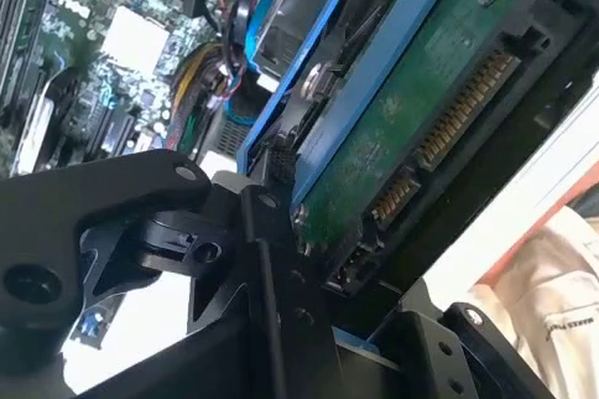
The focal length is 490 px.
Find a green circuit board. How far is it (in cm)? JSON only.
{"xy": [451, 36], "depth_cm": 9.8}
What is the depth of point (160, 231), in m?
0.10
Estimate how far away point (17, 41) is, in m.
0.39
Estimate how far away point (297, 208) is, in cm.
12.8
